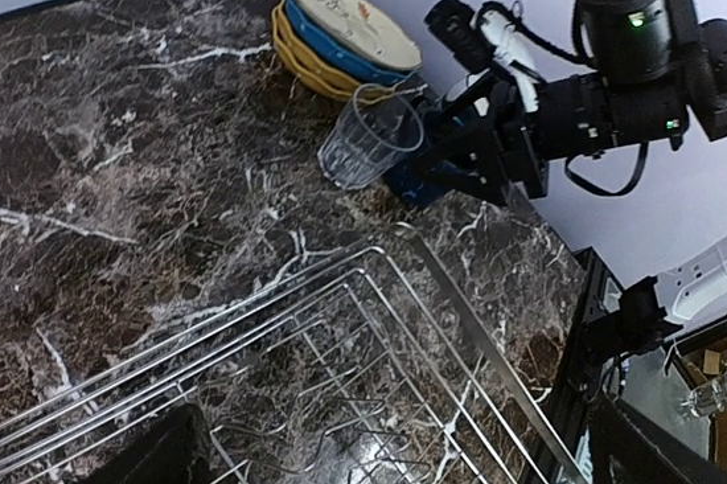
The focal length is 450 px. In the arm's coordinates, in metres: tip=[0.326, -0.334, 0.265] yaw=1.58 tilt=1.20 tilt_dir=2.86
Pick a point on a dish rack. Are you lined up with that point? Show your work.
Dish rack: at (356, 384)
Where the gripper would land if lowered vertically: (184, 462)
Error right in the picture ≈ 0.137 m
Error up in the picture ≈ 0.088 m
Picture right, in the arm's axes = (cos(yaw), sin(yaw)) = (cos(1.58), sin(1.58)) = (-0.009, 1.000)
Picture up, in the arm's axes = (-sin(yaw), cos(yaw)) = (-1.000, -0.009)
Move = error right × picture right + error up × picture up = 0.137 × (-0.009, 1.000) + 0.088 × (-1.000, -0.009) = (-0.089, 0.136) m
New position = tip + move = (0.326, -0.334) + (-0.089, 0.136) = (0.237, -0.198) m
Distance to move = √((-0.089)² + 0.136²) = 0.163 m
Lined up (within 0.02 m)? 0.163 ≥ 0.02, so no
